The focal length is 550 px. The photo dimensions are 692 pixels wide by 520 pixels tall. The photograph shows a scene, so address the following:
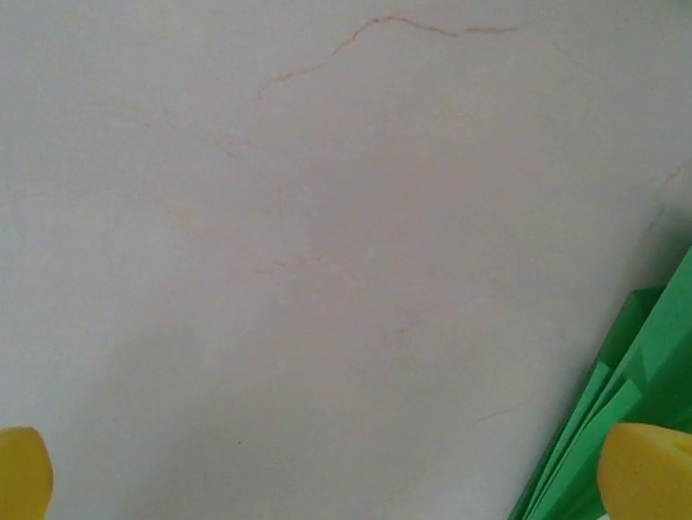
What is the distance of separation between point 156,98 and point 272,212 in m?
0.059

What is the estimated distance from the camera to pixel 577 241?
0.245 meters

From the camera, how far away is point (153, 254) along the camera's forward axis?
187 millimetres

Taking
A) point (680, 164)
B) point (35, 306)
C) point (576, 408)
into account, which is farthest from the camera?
point (680, 164)

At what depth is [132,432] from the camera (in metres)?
0.176

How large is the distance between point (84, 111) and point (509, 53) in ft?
0.594

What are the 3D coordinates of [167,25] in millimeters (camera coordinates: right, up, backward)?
(-67, 88, -201)

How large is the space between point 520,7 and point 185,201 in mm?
179

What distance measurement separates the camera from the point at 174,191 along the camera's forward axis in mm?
192

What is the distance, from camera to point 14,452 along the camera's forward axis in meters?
0.082

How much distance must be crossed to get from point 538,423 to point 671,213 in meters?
0.123

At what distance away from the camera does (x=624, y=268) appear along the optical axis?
9.88 inches

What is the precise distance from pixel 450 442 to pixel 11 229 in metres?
0.172

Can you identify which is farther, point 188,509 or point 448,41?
point 448,41

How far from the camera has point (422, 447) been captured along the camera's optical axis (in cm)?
20.7

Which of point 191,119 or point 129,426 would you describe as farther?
point 191,119

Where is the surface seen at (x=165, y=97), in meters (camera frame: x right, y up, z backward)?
(-0.066, 0.059, -0.196)

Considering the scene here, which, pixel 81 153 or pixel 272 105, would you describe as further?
pixel 272 105

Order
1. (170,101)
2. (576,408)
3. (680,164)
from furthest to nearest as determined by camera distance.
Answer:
(680,164)
(576,408)
(170,101)

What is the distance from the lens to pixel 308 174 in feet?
0.688

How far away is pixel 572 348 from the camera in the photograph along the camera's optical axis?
0.236m

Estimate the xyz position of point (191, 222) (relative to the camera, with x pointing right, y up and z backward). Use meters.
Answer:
(-0.055, 0.013, -0.192)

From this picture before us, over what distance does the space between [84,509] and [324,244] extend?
0.118m
